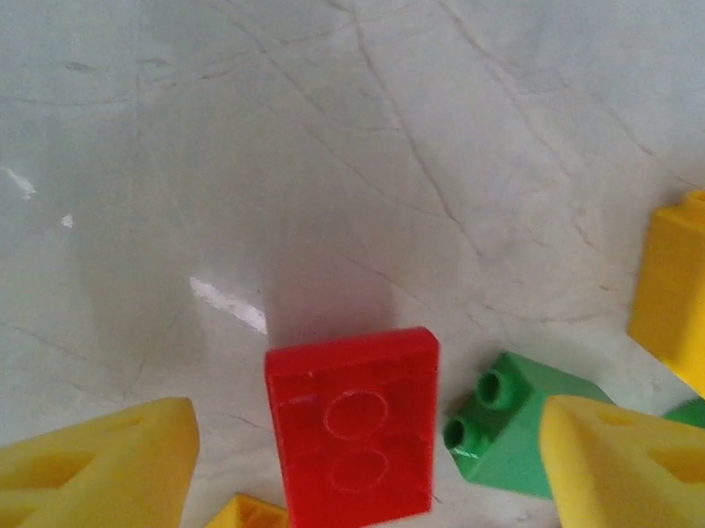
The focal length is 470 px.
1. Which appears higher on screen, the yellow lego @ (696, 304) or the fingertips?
The yellow lego @ (696, 304)
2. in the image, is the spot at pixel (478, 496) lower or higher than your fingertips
Lower
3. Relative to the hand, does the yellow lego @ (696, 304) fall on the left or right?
Right
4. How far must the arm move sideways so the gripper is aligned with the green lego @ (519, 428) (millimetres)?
37 millimetres to the right
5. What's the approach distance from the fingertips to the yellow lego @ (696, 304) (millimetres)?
20 millimetres
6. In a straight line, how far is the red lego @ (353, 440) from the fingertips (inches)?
0.2 inches
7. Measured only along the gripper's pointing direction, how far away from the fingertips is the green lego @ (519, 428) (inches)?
0.5 inches
